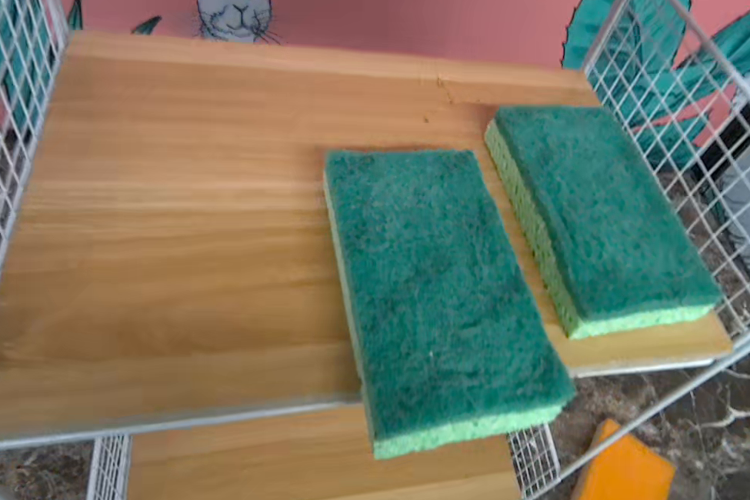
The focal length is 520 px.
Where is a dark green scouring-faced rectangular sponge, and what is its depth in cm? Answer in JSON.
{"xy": [461, 364], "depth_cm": 18.0}
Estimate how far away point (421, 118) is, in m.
0.28
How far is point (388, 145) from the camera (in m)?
0.26
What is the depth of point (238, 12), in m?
0.49
